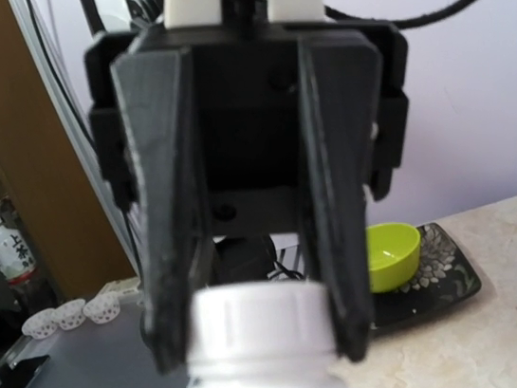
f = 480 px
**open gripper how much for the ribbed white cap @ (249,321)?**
13 mm

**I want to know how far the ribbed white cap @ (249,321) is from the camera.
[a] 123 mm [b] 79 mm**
b

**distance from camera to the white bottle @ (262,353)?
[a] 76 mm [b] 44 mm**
a

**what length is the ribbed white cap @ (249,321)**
24 mm

